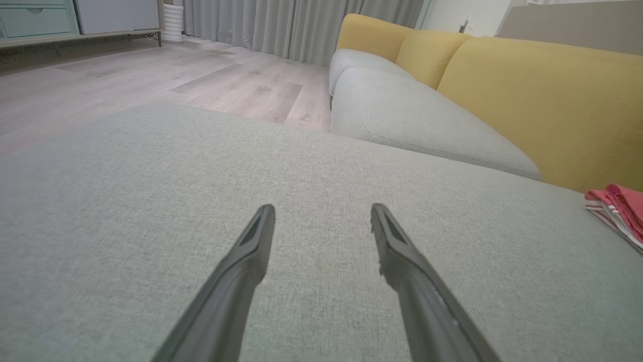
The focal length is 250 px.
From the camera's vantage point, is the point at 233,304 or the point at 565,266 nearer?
the point at 233,304

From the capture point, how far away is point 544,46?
84.0 centimetres

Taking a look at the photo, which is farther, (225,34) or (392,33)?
(225,34)

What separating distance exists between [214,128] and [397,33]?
2680mm

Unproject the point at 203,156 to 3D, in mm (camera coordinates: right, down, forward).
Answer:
(-135, -41, 281)

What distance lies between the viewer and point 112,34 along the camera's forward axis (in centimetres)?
176.2

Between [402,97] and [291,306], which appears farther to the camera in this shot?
[402,97]

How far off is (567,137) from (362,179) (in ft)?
2.43

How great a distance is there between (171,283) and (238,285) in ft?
0.40

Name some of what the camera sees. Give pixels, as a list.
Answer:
- garment [621,208]

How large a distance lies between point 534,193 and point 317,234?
15.28 inches

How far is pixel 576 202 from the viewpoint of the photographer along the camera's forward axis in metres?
0.41

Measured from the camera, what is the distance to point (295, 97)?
1869mm

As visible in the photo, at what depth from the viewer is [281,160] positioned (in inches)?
11.87

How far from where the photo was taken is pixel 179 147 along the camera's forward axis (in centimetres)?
28.7

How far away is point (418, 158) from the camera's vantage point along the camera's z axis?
40.9cm

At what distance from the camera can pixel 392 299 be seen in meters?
0.18

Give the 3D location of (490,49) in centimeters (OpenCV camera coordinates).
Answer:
(77.8, -65.9, 109.6)
